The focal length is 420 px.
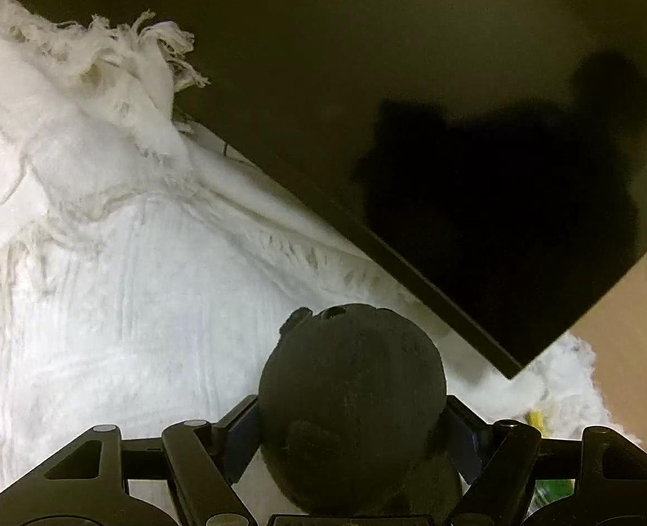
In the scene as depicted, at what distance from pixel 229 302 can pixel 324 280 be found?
129 millimetres

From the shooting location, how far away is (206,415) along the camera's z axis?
0.670 ft

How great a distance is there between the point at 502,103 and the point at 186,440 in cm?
27.4

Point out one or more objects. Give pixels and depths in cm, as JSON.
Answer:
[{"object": "round black cat plush", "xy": [351, 397], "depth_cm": 9.6}, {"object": "black monitor", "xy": [459, 130], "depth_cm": 26.9}, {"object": "white fringed cloth", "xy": [86, 291], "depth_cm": 20.5}]

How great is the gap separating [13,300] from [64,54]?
229 mm

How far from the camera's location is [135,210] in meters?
0.25

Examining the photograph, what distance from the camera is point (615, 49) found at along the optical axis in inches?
8.12

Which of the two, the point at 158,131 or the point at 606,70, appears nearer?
the point at 606,70

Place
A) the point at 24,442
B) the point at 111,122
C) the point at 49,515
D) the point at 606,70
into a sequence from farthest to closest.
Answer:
the point at 111,122, the point at 606,70, the point at 24,442, the point at 49,515

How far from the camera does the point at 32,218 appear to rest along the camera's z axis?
7.72 inches

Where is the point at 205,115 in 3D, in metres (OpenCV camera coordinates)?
(-0.096, -0.120, 0.313)

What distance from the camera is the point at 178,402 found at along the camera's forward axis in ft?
0.66

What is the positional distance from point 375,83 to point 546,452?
0.842 ft

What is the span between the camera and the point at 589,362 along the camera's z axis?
16.19 inches

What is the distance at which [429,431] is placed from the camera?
102 mm

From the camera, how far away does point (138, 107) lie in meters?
0.30

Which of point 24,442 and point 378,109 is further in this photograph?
point 378,109

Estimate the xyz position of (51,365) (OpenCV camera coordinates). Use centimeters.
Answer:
(-14.3, 4.9, 17.8)
